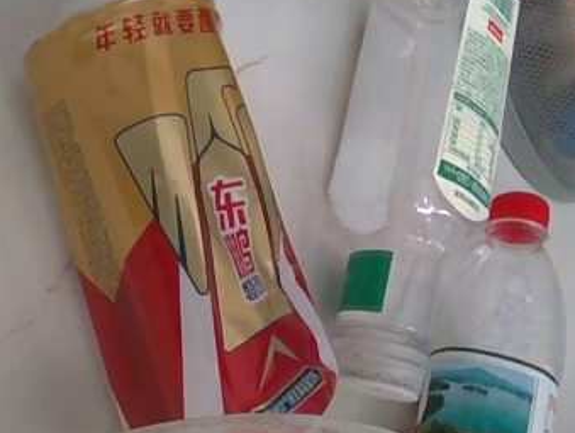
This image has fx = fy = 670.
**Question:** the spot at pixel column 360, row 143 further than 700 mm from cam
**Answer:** No

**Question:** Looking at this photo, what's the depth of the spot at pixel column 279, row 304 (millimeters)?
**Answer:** 205 mm

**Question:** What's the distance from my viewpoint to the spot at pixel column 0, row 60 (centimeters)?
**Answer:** 21.8 cm

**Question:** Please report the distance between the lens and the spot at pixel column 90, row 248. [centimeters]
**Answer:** 20.1 cm

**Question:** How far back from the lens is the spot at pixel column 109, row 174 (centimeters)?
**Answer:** 18.7 cm

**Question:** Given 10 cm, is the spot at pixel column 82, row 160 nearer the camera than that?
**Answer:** No

